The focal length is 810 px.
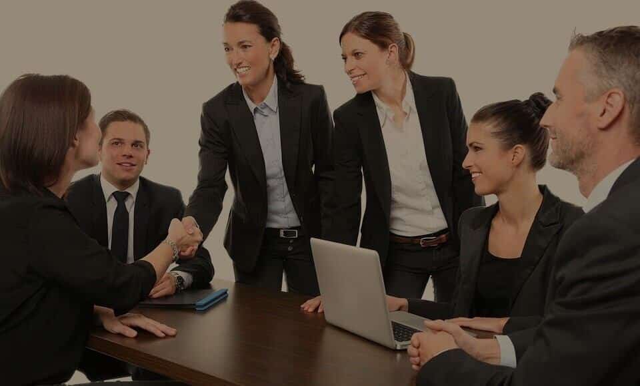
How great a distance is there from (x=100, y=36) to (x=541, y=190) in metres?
3.77

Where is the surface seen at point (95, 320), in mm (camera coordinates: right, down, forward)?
(-723, 412, 2619)

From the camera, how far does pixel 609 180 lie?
65.3 inches

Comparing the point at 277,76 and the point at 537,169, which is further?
the point at 277,76

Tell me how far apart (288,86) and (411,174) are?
0.70 meters

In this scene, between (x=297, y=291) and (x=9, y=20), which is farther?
(x=9, y=20)

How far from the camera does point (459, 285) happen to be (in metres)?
2.78

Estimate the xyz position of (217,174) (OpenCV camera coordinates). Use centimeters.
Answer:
(-46, -8, 365)

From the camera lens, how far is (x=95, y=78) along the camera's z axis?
559 cm

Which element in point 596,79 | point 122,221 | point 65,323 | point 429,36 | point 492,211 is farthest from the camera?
point 429,36

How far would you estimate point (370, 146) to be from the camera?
3453mm

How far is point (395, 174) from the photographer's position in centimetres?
346

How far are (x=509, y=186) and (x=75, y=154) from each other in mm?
1430

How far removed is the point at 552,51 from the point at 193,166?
2530mm

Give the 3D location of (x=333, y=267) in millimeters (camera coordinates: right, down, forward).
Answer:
(39, 228, 2465)

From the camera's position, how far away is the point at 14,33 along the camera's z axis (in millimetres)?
5430

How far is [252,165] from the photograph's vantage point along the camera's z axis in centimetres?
360

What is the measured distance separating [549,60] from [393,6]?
107 cm

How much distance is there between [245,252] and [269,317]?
1014mm

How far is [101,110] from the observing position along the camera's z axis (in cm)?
555

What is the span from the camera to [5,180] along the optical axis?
2375 millimetres

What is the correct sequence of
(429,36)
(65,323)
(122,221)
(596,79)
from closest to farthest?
(596,79) → (65,323) → (122,221) → (429,36)

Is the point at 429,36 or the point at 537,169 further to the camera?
the point at 429,36
